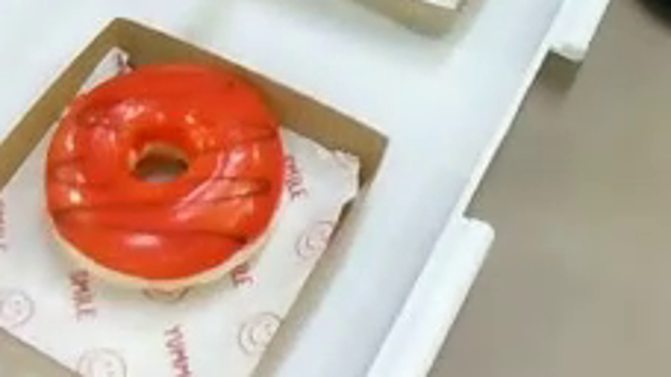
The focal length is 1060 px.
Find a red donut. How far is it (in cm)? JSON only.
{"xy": [163, 175], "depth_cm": 40.2}
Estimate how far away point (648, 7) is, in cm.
51.6
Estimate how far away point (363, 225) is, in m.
0.426
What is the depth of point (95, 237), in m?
0.378
